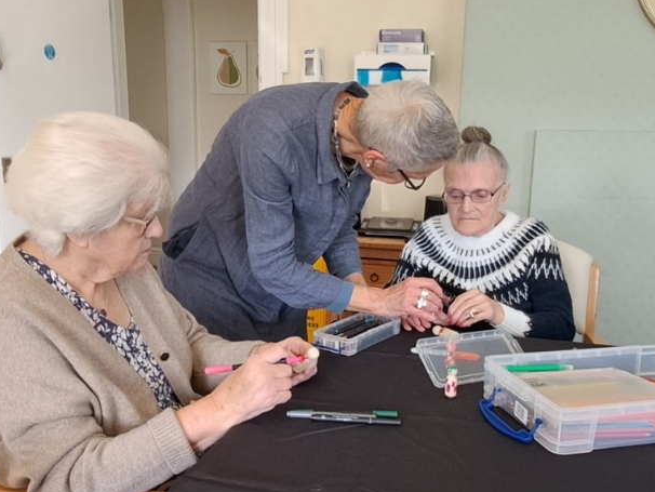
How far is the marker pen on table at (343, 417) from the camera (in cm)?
111.9
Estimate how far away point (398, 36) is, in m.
3.119
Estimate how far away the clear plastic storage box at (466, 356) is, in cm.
147.4
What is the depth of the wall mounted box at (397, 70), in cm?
312.9
